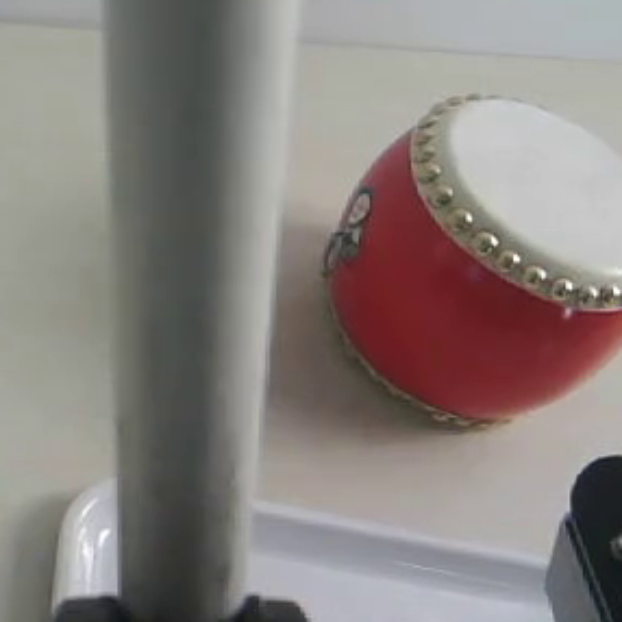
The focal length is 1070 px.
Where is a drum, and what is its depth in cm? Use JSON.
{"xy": [499, 255], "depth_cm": 43.7}
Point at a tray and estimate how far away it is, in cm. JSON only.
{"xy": [359, 579], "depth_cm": 43.6}
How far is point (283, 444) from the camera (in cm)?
47.0
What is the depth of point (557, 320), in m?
0.445
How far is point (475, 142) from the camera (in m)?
0.470
